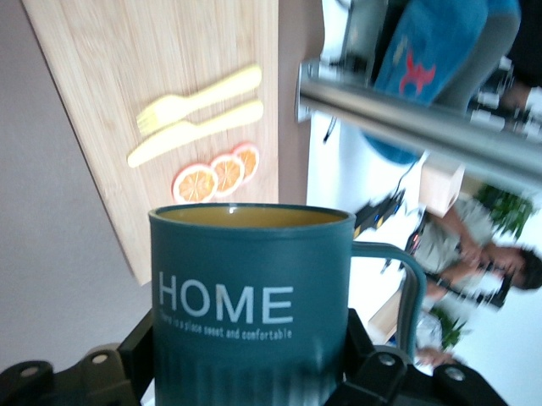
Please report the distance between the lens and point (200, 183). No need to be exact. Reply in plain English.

Along the camera's viewing axis, point (200, 183) is 39 cm out.

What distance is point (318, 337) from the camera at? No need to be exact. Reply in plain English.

The camera is separated from point (318, 337) by 10 cm.

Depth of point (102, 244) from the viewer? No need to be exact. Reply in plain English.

The camera is separated from point (102, 244) by 37 cm.

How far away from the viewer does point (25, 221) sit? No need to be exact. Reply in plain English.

The z-distance from the camera to point (25, 221) is 30 cm.

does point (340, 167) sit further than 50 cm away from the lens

Yep

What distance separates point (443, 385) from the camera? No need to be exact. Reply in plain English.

The picture puts point (443, 385) at a depth of 10 cm.

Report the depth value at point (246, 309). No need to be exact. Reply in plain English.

Along the camera's viewing axis, point (246, 309) is 9 cm out.

